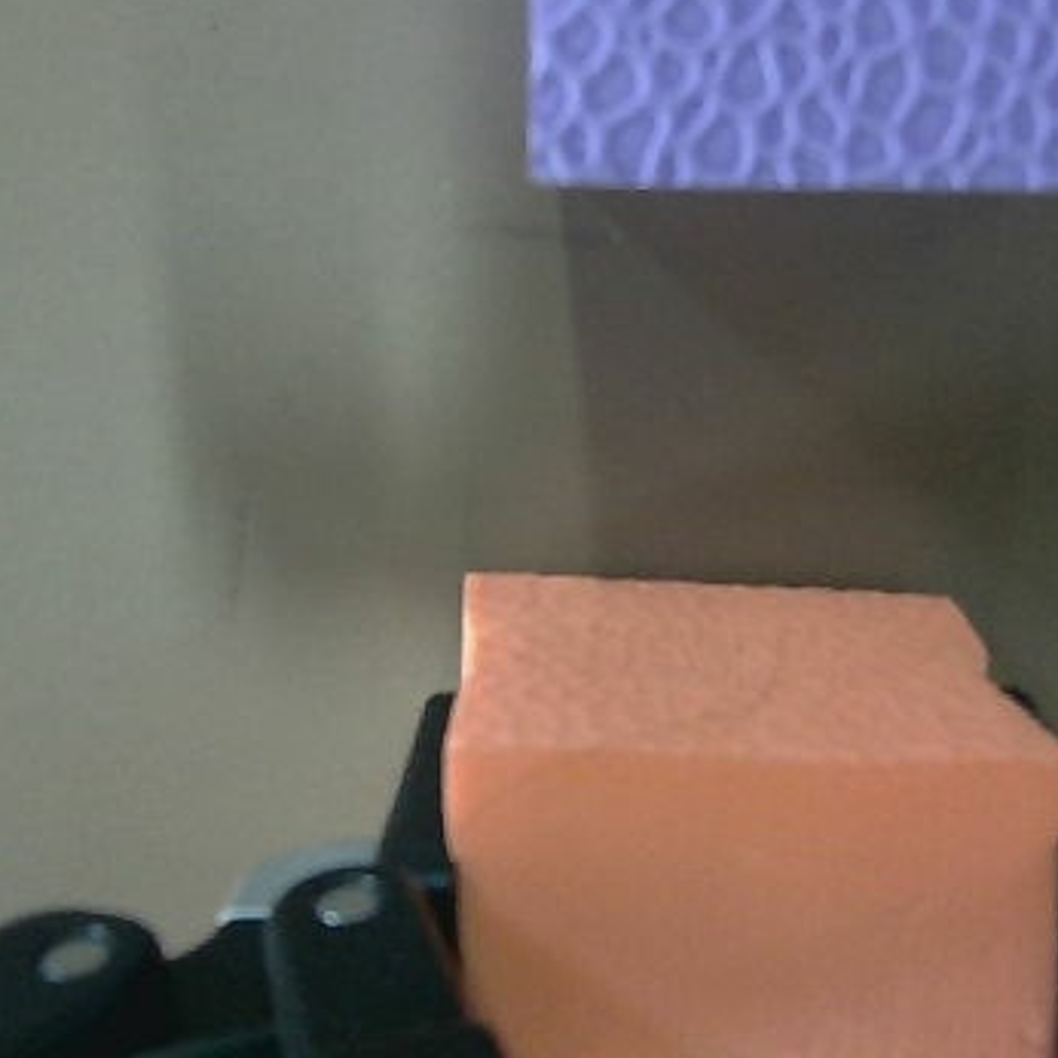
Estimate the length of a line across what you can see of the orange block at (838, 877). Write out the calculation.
True span ≈ 5.1 cm
Endpoints: (456, 861), (1055, 887)
Apparent span = √((1055 - 456)² + (887 - 861)²) = 600 px
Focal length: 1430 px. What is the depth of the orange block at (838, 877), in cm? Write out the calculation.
Depth = focal length × true span / apparent span = 1430 × 5.1 / 600 = 12.2 cm
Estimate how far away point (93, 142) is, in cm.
16.4
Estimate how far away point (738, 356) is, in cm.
17.1
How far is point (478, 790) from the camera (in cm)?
11.7
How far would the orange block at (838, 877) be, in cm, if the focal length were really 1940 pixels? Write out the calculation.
Depth = focal length × true span / apparent span = 1940 × 5.1 / 600 = 16.5 cm
